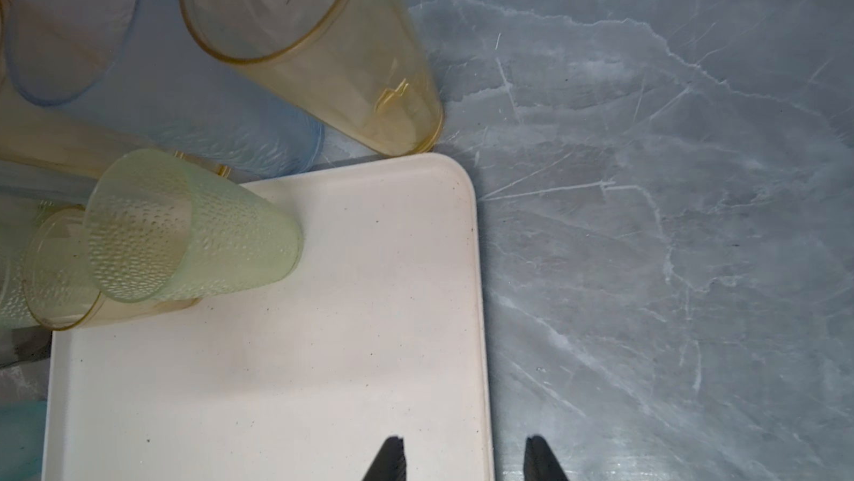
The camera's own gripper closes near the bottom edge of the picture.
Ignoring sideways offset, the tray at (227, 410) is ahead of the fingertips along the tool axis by 137mm.
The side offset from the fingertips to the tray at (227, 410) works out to 185mm to the left.
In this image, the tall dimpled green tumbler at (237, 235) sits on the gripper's left.
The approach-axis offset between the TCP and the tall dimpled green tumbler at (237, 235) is 129mm.
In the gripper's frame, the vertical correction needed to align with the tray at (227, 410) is 142mm down.
